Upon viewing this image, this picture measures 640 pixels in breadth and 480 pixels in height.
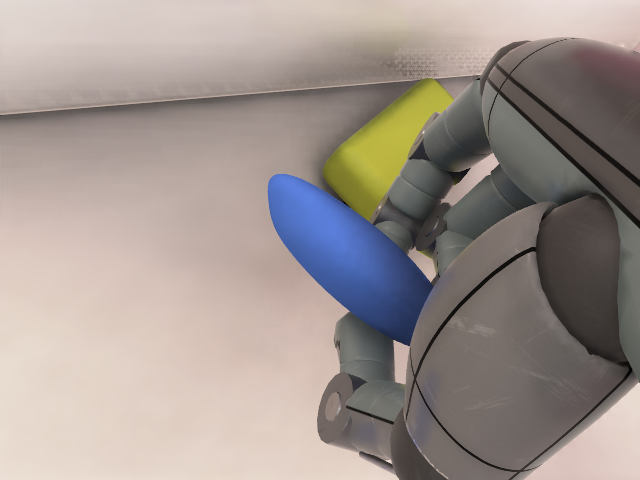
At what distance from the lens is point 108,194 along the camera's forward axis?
0.219 m

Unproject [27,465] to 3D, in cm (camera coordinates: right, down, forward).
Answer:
(-8.8, 6.8, 17.0)

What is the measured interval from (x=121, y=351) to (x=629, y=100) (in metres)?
0.171

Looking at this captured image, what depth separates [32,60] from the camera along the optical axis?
19.0 centimetres

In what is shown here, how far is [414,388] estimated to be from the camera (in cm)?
10.8

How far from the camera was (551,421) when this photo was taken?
0.300ft

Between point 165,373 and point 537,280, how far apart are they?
0.151 m

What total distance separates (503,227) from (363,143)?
0.557 ft

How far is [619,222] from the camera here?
3.07 inches

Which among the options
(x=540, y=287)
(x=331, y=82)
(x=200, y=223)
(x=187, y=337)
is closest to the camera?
(x=540, y=287)

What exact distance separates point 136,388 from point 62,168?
0.290ft

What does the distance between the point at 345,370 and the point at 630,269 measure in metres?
0.101

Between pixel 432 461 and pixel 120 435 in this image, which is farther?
pixel 120 435

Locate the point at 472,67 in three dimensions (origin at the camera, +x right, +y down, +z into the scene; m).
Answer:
(0.096, -0.109, 0.356)

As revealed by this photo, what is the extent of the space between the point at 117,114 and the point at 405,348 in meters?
0.161

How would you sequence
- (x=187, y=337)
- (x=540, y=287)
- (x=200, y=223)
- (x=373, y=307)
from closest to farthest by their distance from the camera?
1. (x=540, y=287)
2. (x=373, y=307)
3. (x=187, y=337)
4. (x=200, y=223)

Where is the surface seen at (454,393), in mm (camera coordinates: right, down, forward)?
(23, 26, 97)

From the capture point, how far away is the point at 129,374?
195 millimetres

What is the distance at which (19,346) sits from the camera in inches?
7.19

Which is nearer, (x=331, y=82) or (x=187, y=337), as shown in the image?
(x=187, y=337)

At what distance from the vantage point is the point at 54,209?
20.7 centimetres

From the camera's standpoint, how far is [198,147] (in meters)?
0.248

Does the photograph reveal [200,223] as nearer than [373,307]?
No
